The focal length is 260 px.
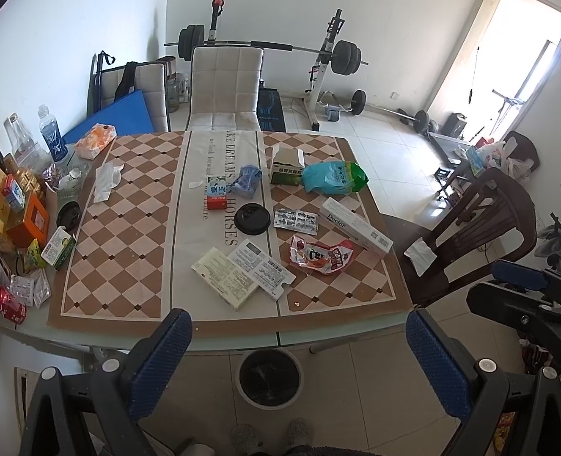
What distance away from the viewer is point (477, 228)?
2.936ft

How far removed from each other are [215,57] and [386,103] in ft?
7.45

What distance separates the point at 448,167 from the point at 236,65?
2402 millimetres

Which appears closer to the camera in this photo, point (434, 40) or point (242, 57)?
point (242, 57)

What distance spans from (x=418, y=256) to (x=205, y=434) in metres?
1.25

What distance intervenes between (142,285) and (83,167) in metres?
0.46

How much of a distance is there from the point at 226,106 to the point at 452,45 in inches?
105.53

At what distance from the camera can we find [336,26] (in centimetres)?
164.4

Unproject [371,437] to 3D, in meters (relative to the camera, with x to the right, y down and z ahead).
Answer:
(0.419, 1.008, 0.888)

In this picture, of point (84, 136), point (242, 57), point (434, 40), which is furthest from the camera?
point (434, 40)

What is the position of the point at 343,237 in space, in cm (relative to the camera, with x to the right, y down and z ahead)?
(16.2, 2.4, 65.2)

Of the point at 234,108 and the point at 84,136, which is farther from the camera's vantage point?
the point at 234,108

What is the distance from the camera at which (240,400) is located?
0.96 meters

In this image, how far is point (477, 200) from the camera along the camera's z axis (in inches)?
64.69

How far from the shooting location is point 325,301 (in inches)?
21.42

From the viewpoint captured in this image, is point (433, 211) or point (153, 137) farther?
point (433, 211)

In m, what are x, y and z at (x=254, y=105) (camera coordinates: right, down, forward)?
(-0.166, -0.731, 1.425)

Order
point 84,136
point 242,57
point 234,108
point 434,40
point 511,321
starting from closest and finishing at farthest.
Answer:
point 511,321, point 84,136, point 242,57, point 234,108, point 434,40

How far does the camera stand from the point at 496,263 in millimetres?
173

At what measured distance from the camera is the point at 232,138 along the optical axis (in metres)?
0.81

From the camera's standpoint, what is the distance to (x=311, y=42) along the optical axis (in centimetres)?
193.9

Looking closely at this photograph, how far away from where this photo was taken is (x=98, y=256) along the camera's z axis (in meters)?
0.51

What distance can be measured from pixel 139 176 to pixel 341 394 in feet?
3.98
